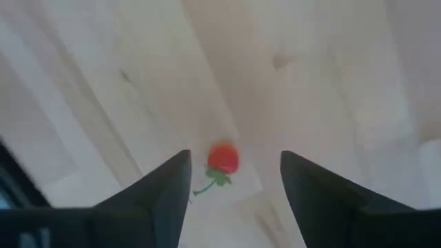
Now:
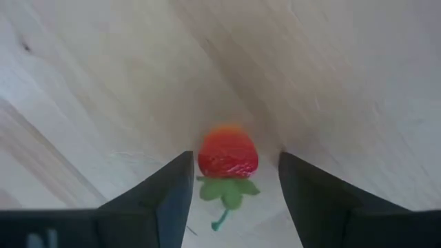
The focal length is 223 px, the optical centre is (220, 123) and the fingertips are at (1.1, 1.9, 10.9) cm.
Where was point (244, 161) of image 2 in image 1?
[230, 164]
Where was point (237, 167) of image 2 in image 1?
[226, 167]
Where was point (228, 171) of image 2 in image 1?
[221, 167]
